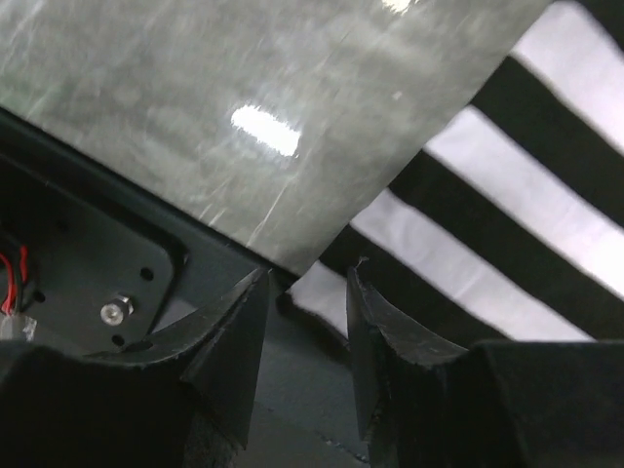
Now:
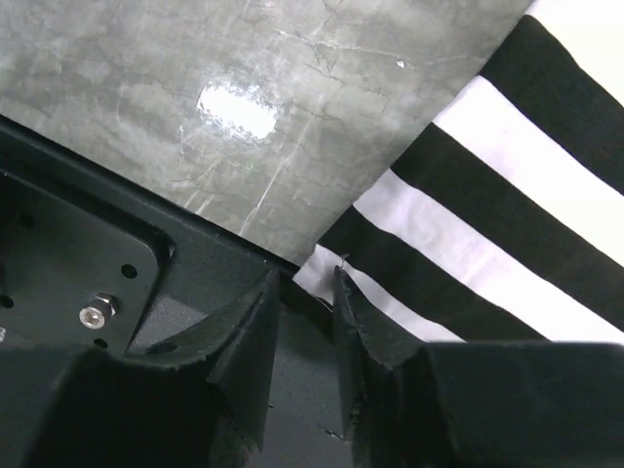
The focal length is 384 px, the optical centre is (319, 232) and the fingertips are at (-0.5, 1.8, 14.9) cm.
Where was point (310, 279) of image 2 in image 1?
[304, 290]
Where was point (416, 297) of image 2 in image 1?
[412, 310]
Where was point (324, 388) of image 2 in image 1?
[322, 395]
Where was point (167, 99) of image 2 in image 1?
[188, 122]
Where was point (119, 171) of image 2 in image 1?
[144, 184]
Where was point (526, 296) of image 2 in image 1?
[517, 314]
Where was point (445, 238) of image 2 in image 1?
[438, 256]
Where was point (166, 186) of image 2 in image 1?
[183, 199]
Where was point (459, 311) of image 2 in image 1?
[452, 325]
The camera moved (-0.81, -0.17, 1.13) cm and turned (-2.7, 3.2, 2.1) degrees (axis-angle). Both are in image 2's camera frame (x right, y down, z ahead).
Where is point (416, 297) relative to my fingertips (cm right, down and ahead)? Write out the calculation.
In image 1: (412, 310)
Lens distortion: small
Corrected for the turn = (412, 310) rotated by (2.7, -3.2, -2.1) degrees = (391, 288)
Disparity in x = 391 - 416 = -25 px
Pixels from centre = 391 - 319 = 72 px
Depth = (focal length × move right - pixels from centre × move ahead) / disparity = (384 × (-0.81) - 72 × 1.13) / (-25) = (-311.04 - 81.36) / (-25) = -392.4 / (-25) = 15.7 cm
Right of the camera = (x - centre x) × depth / focal length = (416 - 319) × 15.7 / 384 = 4.0 cm
Down from the camera = (y - centre y) × depth / focal length = (297 - 232) × 15.7 / 384 = 2.7 cm
From the fingertips = (right, down, depth) - fingertips = (4.0, 2.7, 15.7) - (-0.5, 1.8, 14.9) = (4.5, 0.9, 0.8) cm
Between the fingers? maybe
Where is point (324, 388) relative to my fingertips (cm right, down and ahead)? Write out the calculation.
In image 1: (322, 395)
Lens distortion: small
Corrected for the turn = (322, 395) rotated by (2.7, -3.2, -2.1) degrees = (306, 374)
Disparity in x = 306 - 324 = -18 px
Pixels from centre = 306 - 319 = -13 px
Depth = (focal length × move right - pixels from centre × move ahead) / disparity = (384 × (-0.81) - (-13) × 1.13) / (-18) = (-311.04 - (-14.69)) / (-18) = -296.35 / (-18) = 16.5 cm
Right of the camera = (x - centre x) × depth / focal length = (324 - 319) × 16.5 / 384 = 0.2 cm
Down from the camera = (y - centre y) × depth / focal length = (388 - 232) × 16.5 / 384 = 6.7 cm
From the fingertips = (right, down, depth) - fingertips = (0.2, 6.7, 16.5) - (-0.5, 1.8, 14.9) = (0.7, 4.9, 1.6) cm
Between the fingers? no
